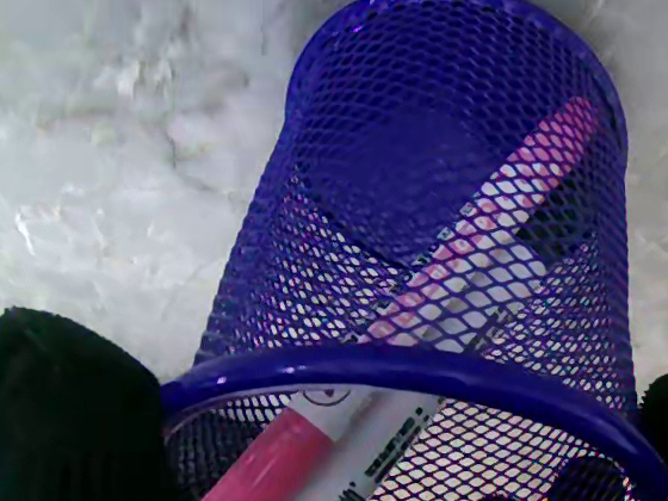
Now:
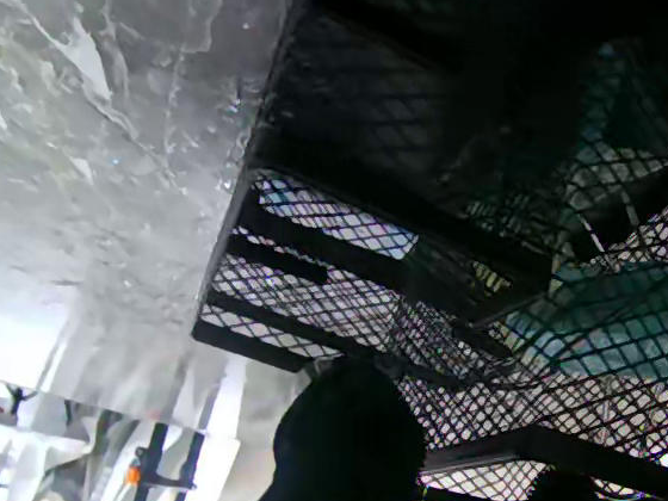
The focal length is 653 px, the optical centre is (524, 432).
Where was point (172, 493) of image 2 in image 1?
out of view
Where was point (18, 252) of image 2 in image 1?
out of view
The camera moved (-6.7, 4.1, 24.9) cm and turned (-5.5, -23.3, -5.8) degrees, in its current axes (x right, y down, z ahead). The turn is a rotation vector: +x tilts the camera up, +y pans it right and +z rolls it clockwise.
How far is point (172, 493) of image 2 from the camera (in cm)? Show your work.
In image 1: out of view, so can't triangulate
Depth ≈ 107.7 cm
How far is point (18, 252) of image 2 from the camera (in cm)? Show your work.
In image 1: out of view, so can't triangulate
Depth ≈ 32.0 cm
